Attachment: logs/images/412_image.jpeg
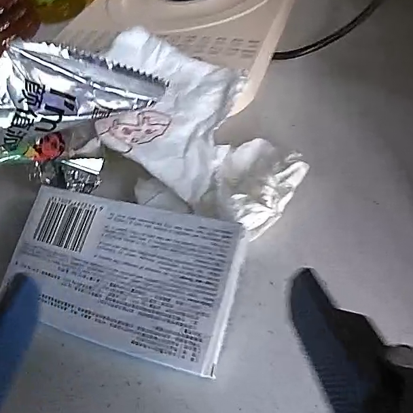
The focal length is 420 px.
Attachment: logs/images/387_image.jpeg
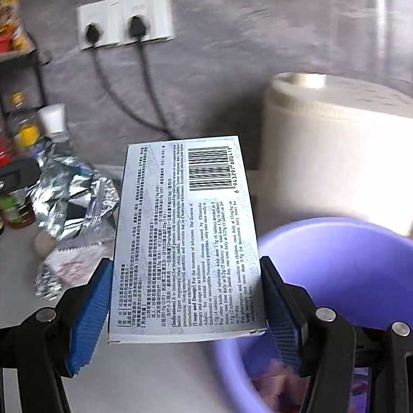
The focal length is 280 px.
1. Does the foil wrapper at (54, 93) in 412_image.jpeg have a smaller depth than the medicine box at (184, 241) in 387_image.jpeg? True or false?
False
